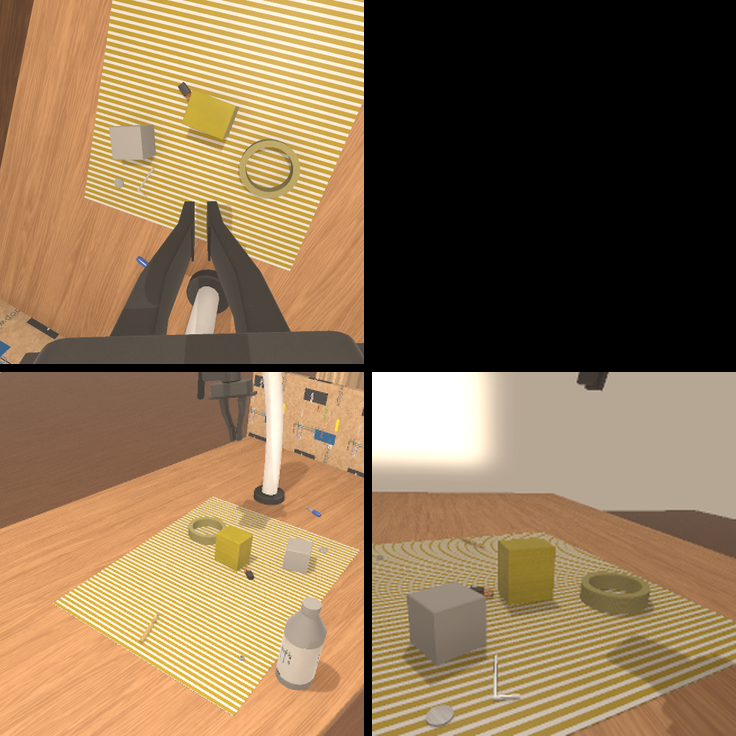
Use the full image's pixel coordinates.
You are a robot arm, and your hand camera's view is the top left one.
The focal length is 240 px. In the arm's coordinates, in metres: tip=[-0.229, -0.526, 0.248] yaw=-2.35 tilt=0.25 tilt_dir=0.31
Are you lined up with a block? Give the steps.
Block: pixel (210, 115)
Where the gripper would land: (234, 152)
Error right in the picture: about -0.029 m
Error up in the picture: about 0.065 m
Picture right, in the arm's axes = (cos(yaw), sin(yaw)) = (cos(-2.35), sin(-2.35)) = (-0.703, -0.711)
Picture up, in the arm's axes = (-sin(yaw), cos(yaw)) = (0.711, -0.703)
Move = error right * picture right + error up * picture up = -0.029 * (-0.703, -0.711) + 0.065 * (0.711, -0.703) = (0.067, -0.025) m
Goal = tip + move = (-0.229, -0.526) + (0.067, -0.025) = (-0.162, -0.551) m
Length of the move = sqrt(0.067^2 + (-0.025)^2) = 0.072 m
Lined up (within 0.02 m)? 0.072 >= 0.02, so no
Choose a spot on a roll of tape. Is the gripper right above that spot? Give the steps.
Roll of tape: pixel (277, 189)
Where the gripper would land: (234, 152)
Error right in the picture: about 0.075 m
Error up in the picture: about -0.058 m
Picture right, in the arm's axes = (cos(yaw), sin(yaw)) = (cos(-2.35), sin(-2.35)) = (-0.703, -0.711)
Picture up, in the arm's axes = (-sin(yaw), cos(yaw)) = (0.711, -0.703)
Move = error right * picture right + error up * picture up = 0.075 * (-0.703, -0.711) + (-0.058) * (0.711, -0.703) = (-0.094, -0.013) m
Goal = tip + move = (-0.229, -0.526) + (-0.094, -0.013) = (-0.323, -0.539) m
Length of the move = sqrt((-0.094)^2 + (-0.013)^2) = 0.095 m
Lined up (within 0.02 m)? 0.095 >= 0.02, so no
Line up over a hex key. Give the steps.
Hex key: pixel (144, 181)
Where the gripper would land: (234, 152)
Error right in the picture: about -0.174 m
Error up in the picture: about -0.062 m
Picture right, in the arm's axes = (cos(yaw), sin(yaw)) = (cos(-2.35), sin(-2.35)) = (-0.703, -0.711)
Picture up, in the arm's axes = (-sin(yaw), cos(yaw)) = (0.711, -0.703)
Move = error right * picture right + error up * picture up = -0.174 * (-0.703, -0.711) + (-0.062) * (0.711, -0.703) = (0.078, 0.167) m
Goal = tip + move = (-0.229, -0.526) + (0.078, 0.167) = (-0.151, -0.359) m
Length of the move = sqrt(0.078^2 + 0.167^2) = 0.184 m
Lined up before moving (within 0.02 m)? 0.184 >= 0.02, so no
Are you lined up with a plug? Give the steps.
Plug: pixel (185, 90)
Where the gripper would land: (234, 152)
Error right in the picture: about -0.084 m
Error up in the picture: about 0.105 m
Picture right, in the arm's axes = (cos(yaw), sin(yaw)) = (cos(-2.35), sin(-2.35)) = (-0.703, -0.711)
Picture up, in the arm's axes = (-sin(yaw), cos(yaw)) = (0.711, -0.703)
Move = error right * picture right + error up * picture up = -0.084 * (-0.703, -0.711) + 0.105 * (0.711, -0.703) = (0.134, -0.014) m
Goal = tip + move = (-0.229, -0.526) + (0.134, -0.014) = (-0.095, -0.540) m
Length of the move = sqrt(0.134^2 + (-0.014)^2) = 0.135 m
Lined up (within 0.02 m)? 0.135 >= 0.02, so no
